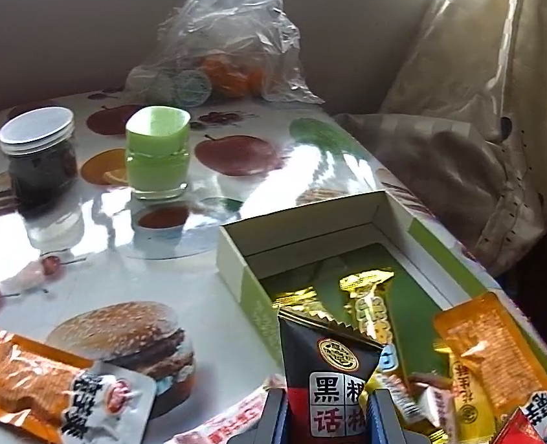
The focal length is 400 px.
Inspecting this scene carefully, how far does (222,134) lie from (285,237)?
0.190 metres

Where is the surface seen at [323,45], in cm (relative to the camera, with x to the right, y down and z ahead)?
(7.6, -30.8, 63.8)

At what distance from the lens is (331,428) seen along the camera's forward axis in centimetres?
10.1

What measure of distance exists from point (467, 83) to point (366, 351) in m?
0.694

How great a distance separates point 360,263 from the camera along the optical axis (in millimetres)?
294

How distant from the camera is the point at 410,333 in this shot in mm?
249

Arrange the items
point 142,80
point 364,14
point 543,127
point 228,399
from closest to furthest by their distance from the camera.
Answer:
point 228,399
point 142,80
point 543,127
point 364,14

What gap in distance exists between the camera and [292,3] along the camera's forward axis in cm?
57.5

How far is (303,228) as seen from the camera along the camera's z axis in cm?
29.5

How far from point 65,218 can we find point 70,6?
0.352 meters

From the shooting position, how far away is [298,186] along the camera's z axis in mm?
368

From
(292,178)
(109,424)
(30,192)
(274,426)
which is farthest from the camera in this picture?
(292,178)

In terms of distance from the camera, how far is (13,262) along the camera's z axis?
0.820ft

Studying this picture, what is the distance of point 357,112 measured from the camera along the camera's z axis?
74.3cm

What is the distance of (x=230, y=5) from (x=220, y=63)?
7.6 centimetres

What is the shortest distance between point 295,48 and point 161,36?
166 millimetres

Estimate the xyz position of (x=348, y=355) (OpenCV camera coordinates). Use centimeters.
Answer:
(2.2, 4.0, 11.3)

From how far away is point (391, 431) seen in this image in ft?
0.277

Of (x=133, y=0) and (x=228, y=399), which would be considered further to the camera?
(x=133, y=0)

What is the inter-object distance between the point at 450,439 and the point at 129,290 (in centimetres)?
21.5

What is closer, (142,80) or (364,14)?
(142,80)

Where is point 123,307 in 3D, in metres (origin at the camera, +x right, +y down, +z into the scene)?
(-0.096, 0.050, 0.237)

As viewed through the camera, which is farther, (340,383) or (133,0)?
(133,0)
